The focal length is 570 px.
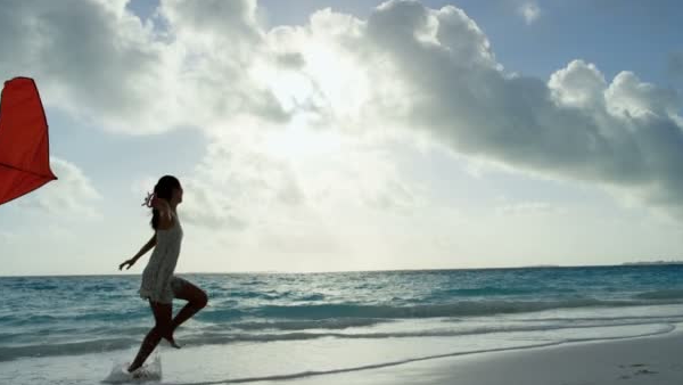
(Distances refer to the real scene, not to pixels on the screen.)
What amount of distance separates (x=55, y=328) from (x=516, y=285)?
34.8 metres

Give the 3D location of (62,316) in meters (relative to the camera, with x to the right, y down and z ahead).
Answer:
(-10.03, 4.43, 20.50)

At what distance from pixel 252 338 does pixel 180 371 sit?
143 inches

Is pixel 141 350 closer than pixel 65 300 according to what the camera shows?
Yes

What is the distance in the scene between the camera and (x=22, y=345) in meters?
11.4

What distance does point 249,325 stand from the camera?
14.3 metres

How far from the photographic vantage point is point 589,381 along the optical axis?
5.80 m

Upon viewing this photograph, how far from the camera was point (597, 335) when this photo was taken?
10.6 metres

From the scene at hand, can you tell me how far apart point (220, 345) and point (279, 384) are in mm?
4160

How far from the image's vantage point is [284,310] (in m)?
22.3

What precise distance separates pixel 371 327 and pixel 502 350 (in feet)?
16.4

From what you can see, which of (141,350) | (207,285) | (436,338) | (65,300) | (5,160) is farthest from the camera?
(207,285)

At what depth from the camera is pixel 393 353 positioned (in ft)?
28.1

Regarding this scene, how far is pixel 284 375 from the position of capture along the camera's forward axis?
270 inches

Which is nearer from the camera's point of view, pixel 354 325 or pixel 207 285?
pixel 354 325

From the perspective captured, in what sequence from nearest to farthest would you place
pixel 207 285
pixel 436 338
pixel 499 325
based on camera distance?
pixel 436 338, pixel 499 325, pixel 207 285

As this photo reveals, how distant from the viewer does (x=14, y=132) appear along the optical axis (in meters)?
5.29

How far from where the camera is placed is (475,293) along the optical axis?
3336 cm

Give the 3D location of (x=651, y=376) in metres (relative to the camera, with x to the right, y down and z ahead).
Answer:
(3.26, 1.93, 6.01)

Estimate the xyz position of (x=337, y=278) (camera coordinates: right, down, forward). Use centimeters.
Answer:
(-53, 1135, 7550)

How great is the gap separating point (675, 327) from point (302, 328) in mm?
7822

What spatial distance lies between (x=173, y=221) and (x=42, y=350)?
6083 millimetres

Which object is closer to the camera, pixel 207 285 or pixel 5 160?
pixel 5 160
